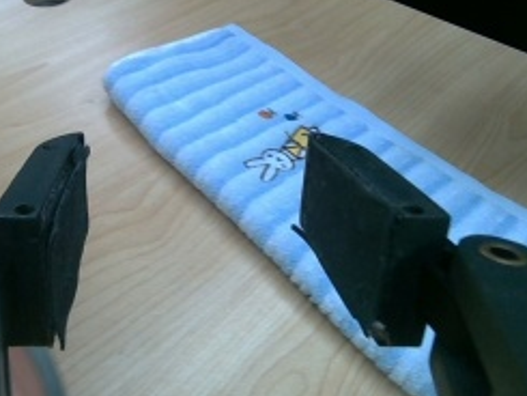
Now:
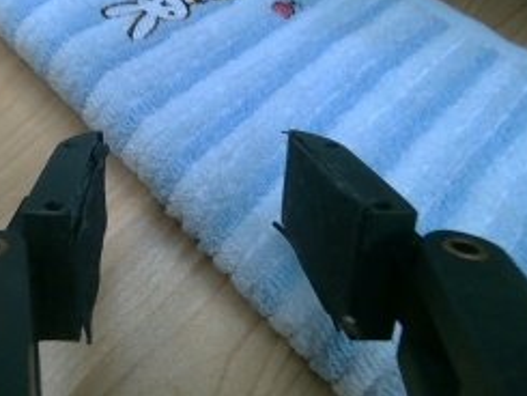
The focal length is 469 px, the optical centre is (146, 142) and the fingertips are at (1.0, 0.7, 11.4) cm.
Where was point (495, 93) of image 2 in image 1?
[480, 222]
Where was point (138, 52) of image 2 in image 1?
[269, 189]
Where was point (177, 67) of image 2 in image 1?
[291, 198]
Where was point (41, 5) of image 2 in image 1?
[210, 158]
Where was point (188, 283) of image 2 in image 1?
[300, 322]
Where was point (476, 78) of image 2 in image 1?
[469, 212]
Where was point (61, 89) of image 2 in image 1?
[225, 207]
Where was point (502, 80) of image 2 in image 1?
[484, 214]
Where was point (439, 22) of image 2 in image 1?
[446, 176]
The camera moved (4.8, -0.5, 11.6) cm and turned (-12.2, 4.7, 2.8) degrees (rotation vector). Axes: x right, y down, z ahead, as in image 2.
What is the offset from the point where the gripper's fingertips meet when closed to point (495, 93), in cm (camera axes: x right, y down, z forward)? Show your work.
Match in image 1: (480, 222)
Lens distortion: small
With the camera's turn undone = (480, 222) rotated by (12.2, -4.7, -2.8) degrees = (423, 105)
Parallax in x = 423 − 495 = -72 px
Pixels from centre = 423 − 146 = 277 px
Depth = (focal length × move right − pixels from centre × move ahead) / parallax = (469 × 4.8 − 277 × 11.6) / (-72) = (2251.2 − 3213.2) / (-72) = -962 / (-72) = 13.4 cm
Right of the camera = (x − centre x) × depth / focal length = (495 − 146) × 13.4 / 469 = 10.0 cm
Down from the camera = (y − centre y) × depth / focal length = (93 − 142) × 13.4 / 469 = -1.4 cm
From the fingertips = (right, down, depth) − fingertips = (10.0, -1.4, 13.4) − (1.0, 0.7, 11.4) = (9.0, -2.1, 2.0) cm
Between the fingers? no
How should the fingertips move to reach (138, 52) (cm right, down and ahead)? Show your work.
Match in image 1: (269, 189)
Lens distortion: small
With the camera's turn undone = (269, 189) rotated by (12.2, -4.7, -2.8) degrees = (228, 84)
Parallax in x = 228 − 138 = 90 px
Pixels from centre = 228 − 146 = 82 px
Depth = (focal length × move right − pixels from centre × move ahead) / parallax = (469 × 4.8 − 82 × 11.6) / 90 = (2251.2 − 951.2) / 90 = 1300 / 90 = 14.4 cm
Right of the camera = (x − centre x) × depth / focal length = (138 − 146) × 14.4 / 469 = -0.2 cm
Down from the camera = (y − centre y) × depth / focal length = (52 − 142) × 14.4 / 469 = -2.8 cm
From the fingertips = (right, down, depth) − fingertips = (-0.2, -2.8, 14.4) − (1.0, 0.7, 11.4) = (-1.2, -3.5, 3.0) cm
Between the fingers? no
